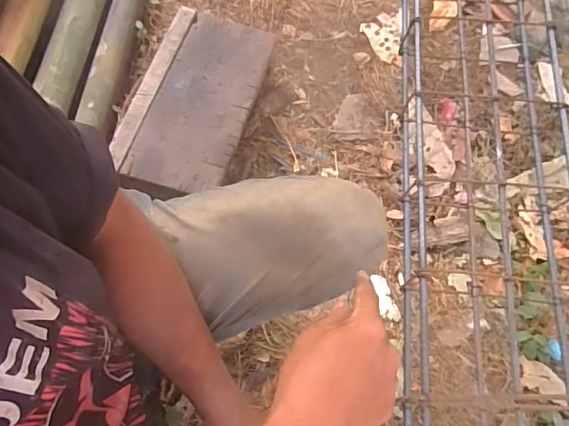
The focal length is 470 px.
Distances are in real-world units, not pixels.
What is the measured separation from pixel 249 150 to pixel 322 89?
8.05 inches

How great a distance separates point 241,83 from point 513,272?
0.579 m

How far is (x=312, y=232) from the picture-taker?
46.3 cm

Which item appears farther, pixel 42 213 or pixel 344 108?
pixel 344 108

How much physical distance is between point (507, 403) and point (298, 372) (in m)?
0.522

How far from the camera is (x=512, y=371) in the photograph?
2.503 ft

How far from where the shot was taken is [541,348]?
763 millimetres

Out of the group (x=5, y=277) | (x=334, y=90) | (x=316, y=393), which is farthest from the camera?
(x=334, y=90)

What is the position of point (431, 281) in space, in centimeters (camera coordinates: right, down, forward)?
(25.8, 12.0, 82.6)

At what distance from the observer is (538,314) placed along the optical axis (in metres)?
0.786

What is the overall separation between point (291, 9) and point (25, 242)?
2.953 feet

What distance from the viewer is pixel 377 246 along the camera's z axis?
1.544 feet

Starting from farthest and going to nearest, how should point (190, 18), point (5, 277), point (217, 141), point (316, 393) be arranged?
point (190, 18) > point (217, 141) > point (316, 393) > point (5, 277)

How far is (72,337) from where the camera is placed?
0.305 meters

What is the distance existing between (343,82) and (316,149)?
172 mm

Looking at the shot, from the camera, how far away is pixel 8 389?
0.248 meters

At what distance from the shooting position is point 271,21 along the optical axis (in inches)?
39.35

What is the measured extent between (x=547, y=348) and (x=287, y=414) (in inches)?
24.21

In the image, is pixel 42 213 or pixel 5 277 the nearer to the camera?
pixel 5 277

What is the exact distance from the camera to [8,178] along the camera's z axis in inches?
9.84

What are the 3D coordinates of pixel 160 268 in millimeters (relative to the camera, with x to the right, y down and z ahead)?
(-115, 52, 441)

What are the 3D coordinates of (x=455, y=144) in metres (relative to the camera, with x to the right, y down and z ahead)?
(0.334, -0.133, 0.924)

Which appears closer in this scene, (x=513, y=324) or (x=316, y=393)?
(x=316, y=393)
